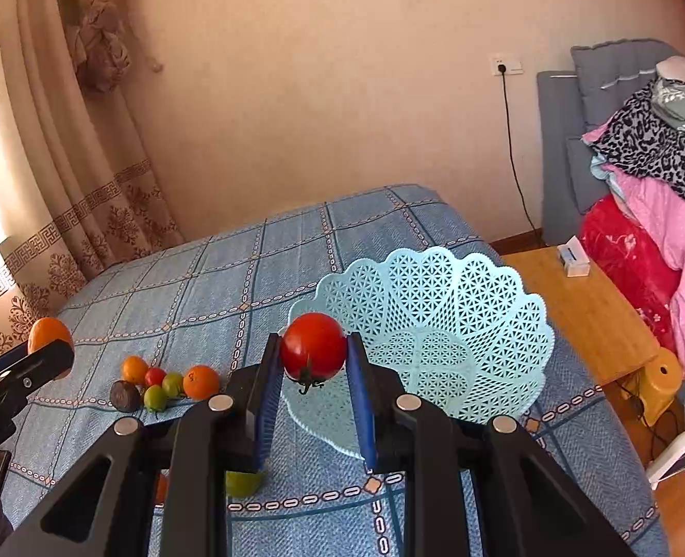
The pale blue lattice basket at 472,312 — depth? Answer in centimeters. Answer in JSON.
Answer:
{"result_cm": 28.4}
Compute the depth of pixel 280,452 in camera coordinates. Answer in centimeters. Answer in JSON.
Answer:
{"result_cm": 23.5}
Tell me the distance from the camera to the red tomato at 312,344. Answer in centimeters. Answer in JSON.
Answer:
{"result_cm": 11.3}
Could you work out the distance between pixel 280,452 and the green fruit at 243,481? Answer in centimeters. Answer in JSON.
Answer:
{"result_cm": 4.6}
Can you tell how much farther the camera is from pixel 227,178 than from pixel 403,399? Answer in centimeters. Answer in JSON.
Answer:
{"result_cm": 109.1}
How much farther from the viewer is the green fruit at 243,481 than pixel 357,353? Answer in centimeters. Answer in JSON.
Answer:
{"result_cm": 8.6}
